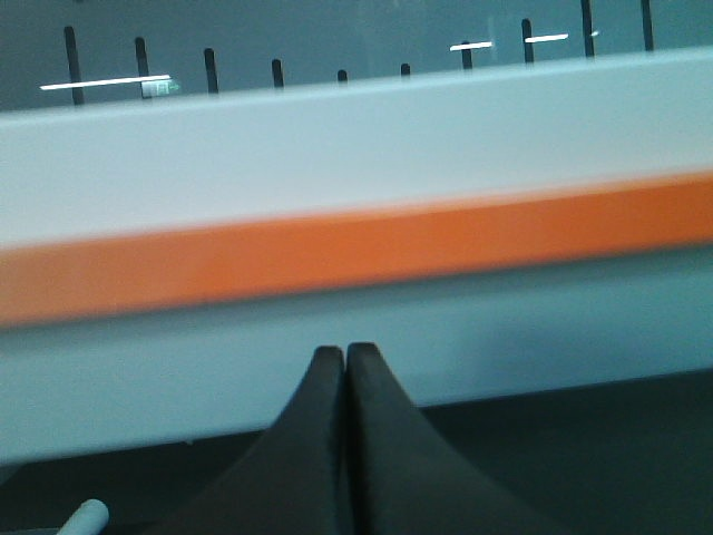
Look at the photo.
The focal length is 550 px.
What distance is pixel [44, 91] from the camera at?
24.0 cm
What distance is pixel [585, 124] from the camera at?
21.5 cm
What distance is pixel [377, 101] from the camera at?
21.1 cm
What distance is pixel [72, 281] from the camera at?
19.6 cm
What distance is pixel [75, 305] from the camera at?
19.7 cm
What distance is pixel [316, 317] from the camera at?
22.1 cm
How far back from the lens is pixel [310, 114]?
20.9 cm
